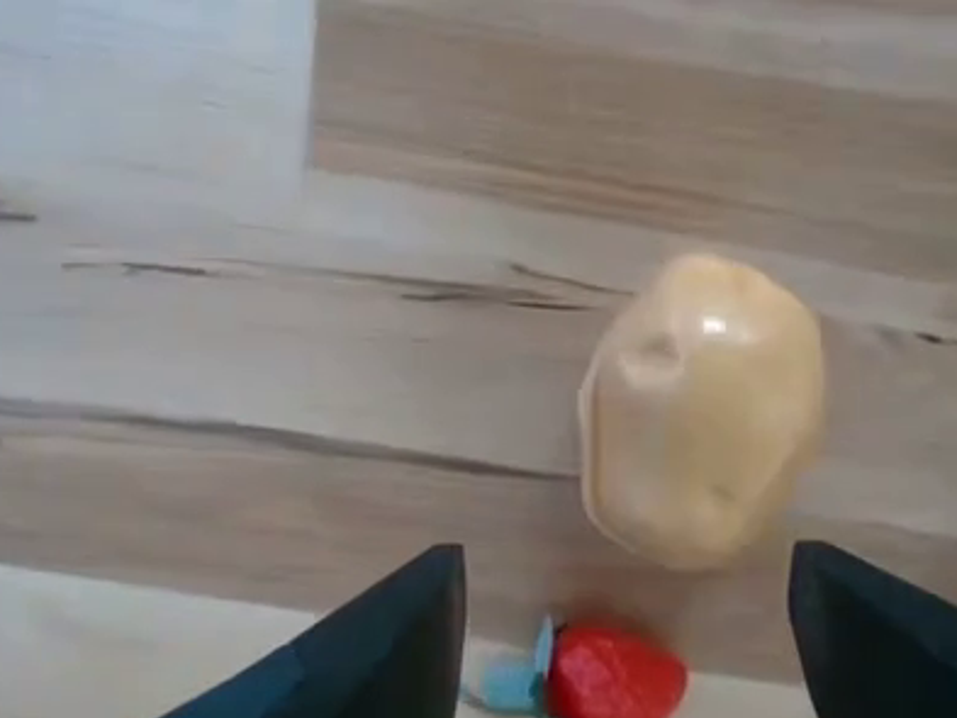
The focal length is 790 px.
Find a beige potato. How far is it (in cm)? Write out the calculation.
Position in the image: (702, 390)
Endpoints: (631, 548), (766, 278)
Apparent span = √((766 − 631)² + (548 − 278)²) = 302 px
Real span ≈ 5.7 cm
Depth = focal length × real span / apparent span = 790 × 5.7 / 302 = 14.9 cm
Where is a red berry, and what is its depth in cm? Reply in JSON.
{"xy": [614, 680], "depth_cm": 16.6}
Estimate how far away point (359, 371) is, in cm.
17.2
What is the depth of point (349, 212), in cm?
16.2
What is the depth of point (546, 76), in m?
0.155
